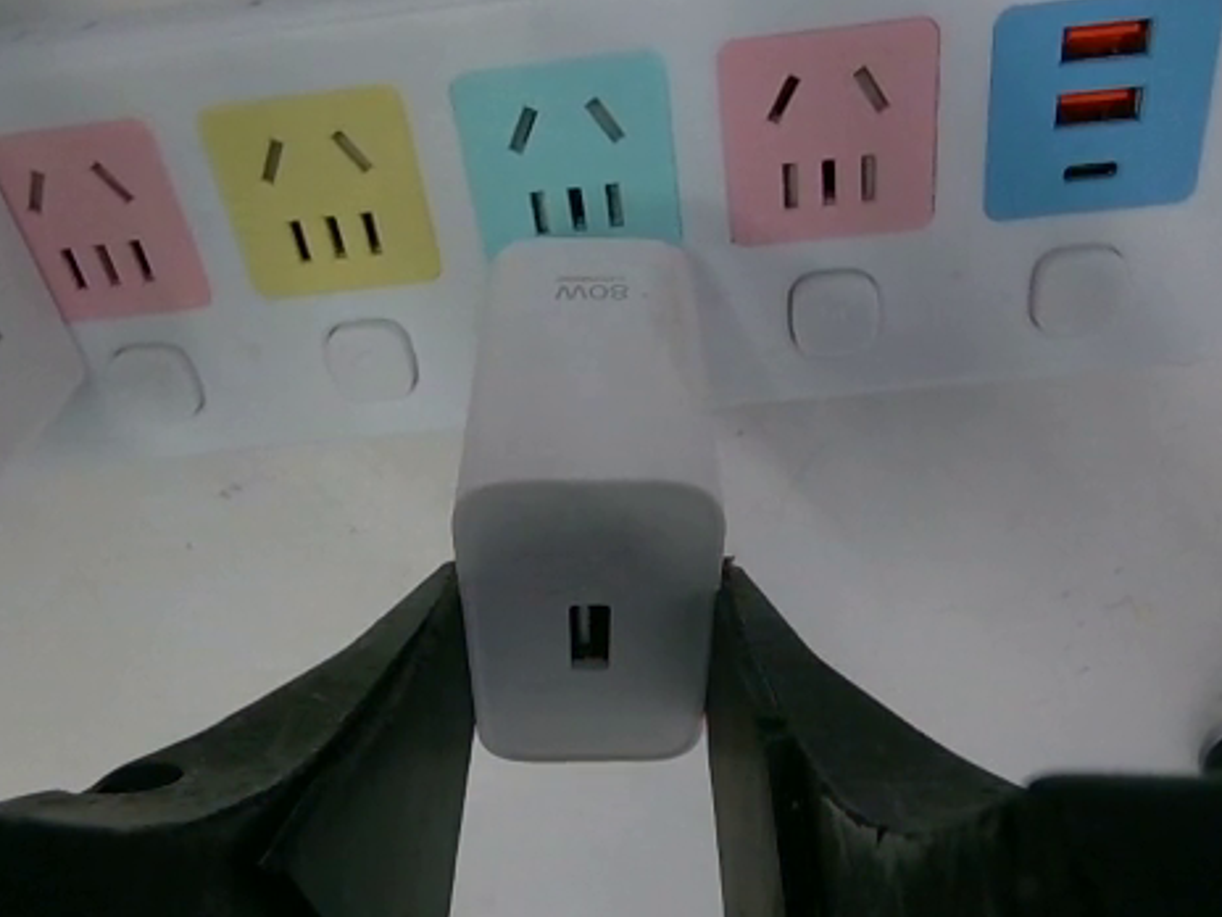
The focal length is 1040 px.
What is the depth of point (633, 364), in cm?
13.2
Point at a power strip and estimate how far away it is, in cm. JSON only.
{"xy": [962, 140], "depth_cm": 16.5}
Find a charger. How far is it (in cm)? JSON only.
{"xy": [588, 525], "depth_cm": 12.0}
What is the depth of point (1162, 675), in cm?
27.4
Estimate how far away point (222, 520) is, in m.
0.249
